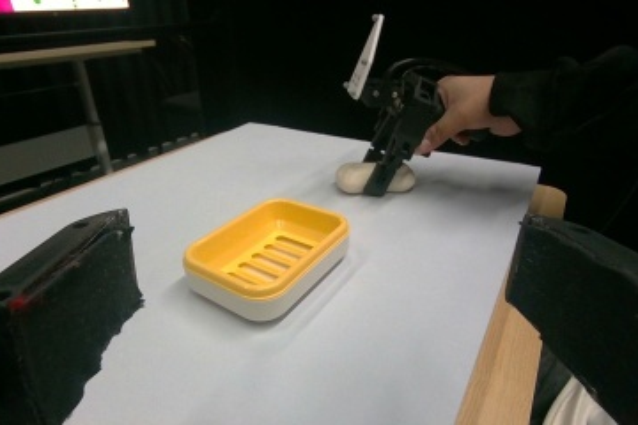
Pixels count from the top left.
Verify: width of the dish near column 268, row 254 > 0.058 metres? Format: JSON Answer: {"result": true}
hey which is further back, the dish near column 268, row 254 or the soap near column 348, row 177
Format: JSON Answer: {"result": "soap"}
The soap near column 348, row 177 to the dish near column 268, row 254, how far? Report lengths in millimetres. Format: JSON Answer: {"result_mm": 165}
